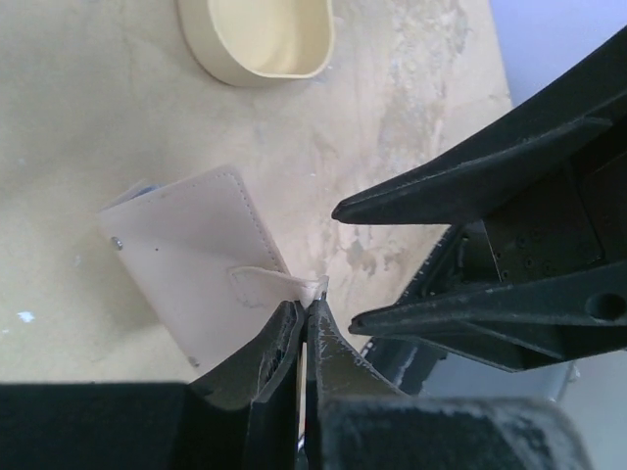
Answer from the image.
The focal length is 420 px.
- What's the camera depth reading for the surface at (x=101, y=81)?
- 243 millimeters
- Guess how far the surface at (x=34, y=294) is from the lens.
- 228 millimeters
- What depth does the camera see the surface at (x=328, y=164) at?
- 371 millimeters
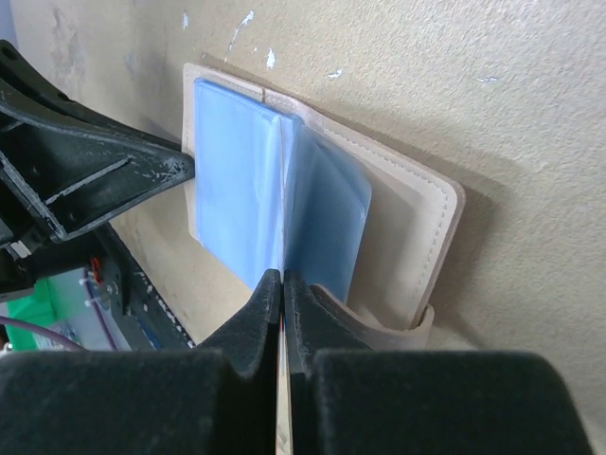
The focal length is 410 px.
- What's the camera depth reading for the surface at (x=178, y=196)?
- 271 millimeters
- Guess how far the surface at (x=292, y=284) is from the lens.
- 123 millimeters
- What depth does the camera see the surface at (x=279, y=280) at?
- 131 millimeters
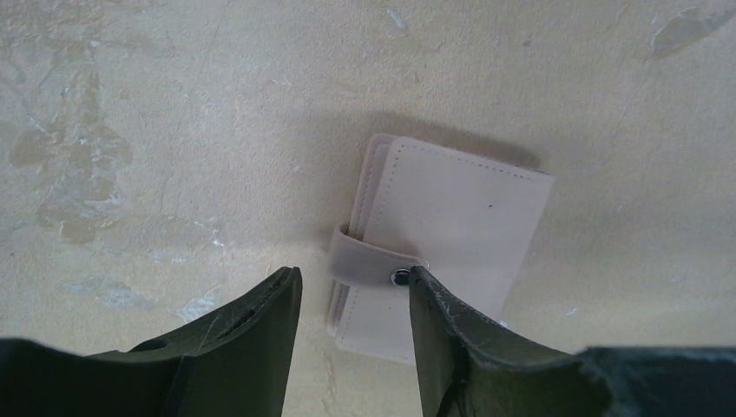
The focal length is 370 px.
- What's the camera depth reading for the surface at (x=472, y=102)?
- 154 millimeters
- Guess how far the surface at (x=282, y=162) is from the lens.
- 159 millimeters
- What depth does the camera see the surface at (x=268, y=287) at?
- 115 millimeters
